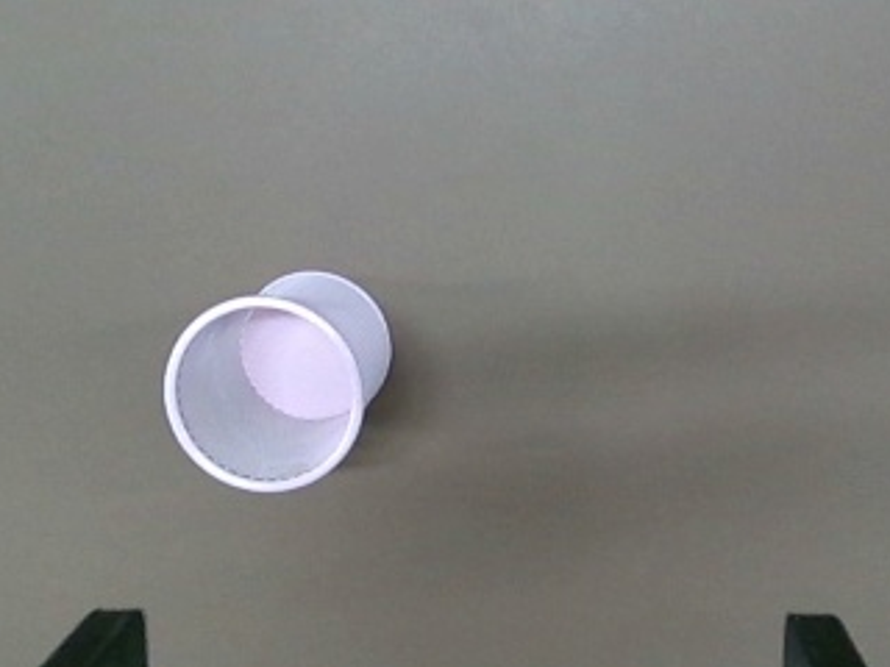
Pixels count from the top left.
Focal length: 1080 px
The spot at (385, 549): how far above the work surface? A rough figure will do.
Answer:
Its height is 0 cm.
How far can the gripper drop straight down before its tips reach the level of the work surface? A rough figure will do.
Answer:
The drop is 40 cm.
